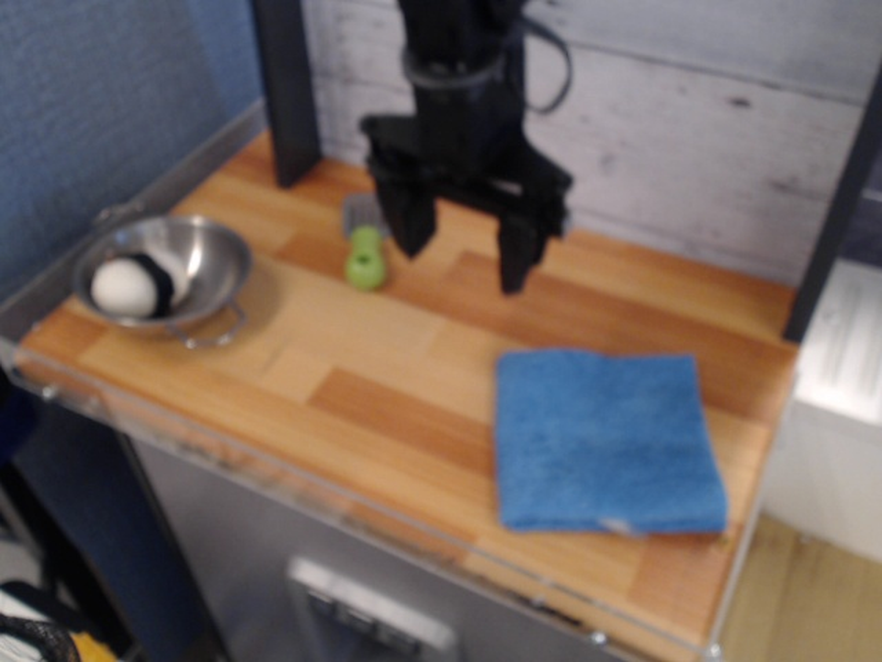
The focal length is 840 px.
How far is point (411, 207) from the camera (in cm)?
39.4
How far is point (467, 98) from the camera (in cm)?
32.0
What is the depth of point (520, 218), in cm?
34.8
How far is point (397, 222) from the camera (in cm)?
39.4
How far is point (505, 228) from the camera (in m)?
0.356
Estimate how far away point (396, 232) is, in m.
0.401
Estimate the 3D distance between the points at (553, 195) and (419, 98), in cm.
6.7
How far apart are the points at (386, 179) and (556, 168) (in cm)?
7.8
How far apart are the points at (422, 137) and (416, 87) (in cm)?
3.2
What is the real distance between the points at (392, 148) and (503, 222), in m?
0.066
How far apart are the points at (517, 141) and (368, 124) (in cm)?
6.8
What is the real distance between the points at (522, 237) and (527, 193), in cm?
1.8
